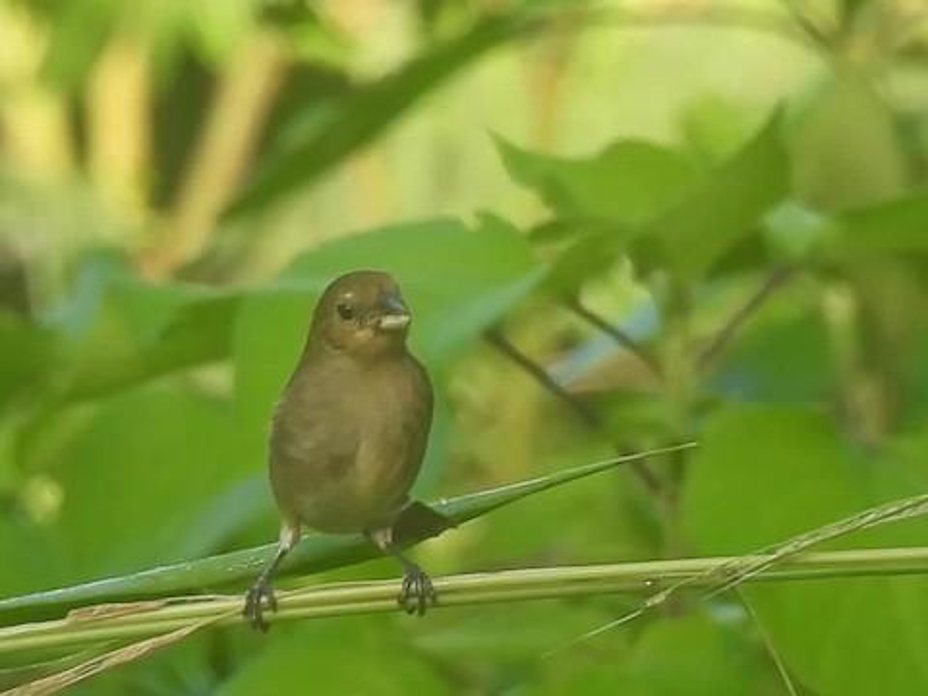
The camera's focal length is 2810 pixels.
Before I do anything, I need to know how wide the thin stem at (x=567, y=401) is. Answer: Approx. 3 mm.
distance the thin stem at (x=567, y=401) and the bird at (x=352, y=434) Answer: Approx. 145 mm.
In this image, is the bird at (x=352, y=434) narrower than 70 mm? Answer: Yes.
